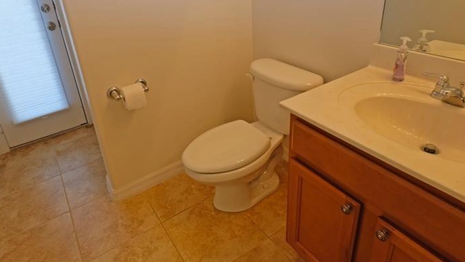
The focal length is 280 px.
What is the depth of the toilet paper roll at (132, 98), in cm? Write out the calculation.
Edges: (134, 83), (134, 110)
Real size ≈ 14.3 cm
Size in pixels = 110 − 83 = 27 px
Depth = focal length × real size ÷ size in pixels = 280 × 14.3 ÷ 27 = 148.3 cm
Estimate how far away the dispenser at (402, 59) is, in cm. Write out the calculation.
Edges: (405, 36), (397, 81)
Real size ≈ 17.3 cm
Size in pixels = √((405 − 397)² + (81 − 36)²) = 46 px
Depth = focal length × real size ÷ size in pixels = 280 × 17.3 ÷ 46 = 105.3 cm
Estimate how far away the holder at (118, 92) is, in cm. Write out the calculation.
Edges: (106, 96), (147, 84)
Real size ≈ 22.7 cm
Size in pixels = √((147 − 106)² + (96 − 84)²) = 43 px
Depth = focal length × real size ÷ size in pixels = 280 × 22.7 ÷ 43 = 147.8 cm
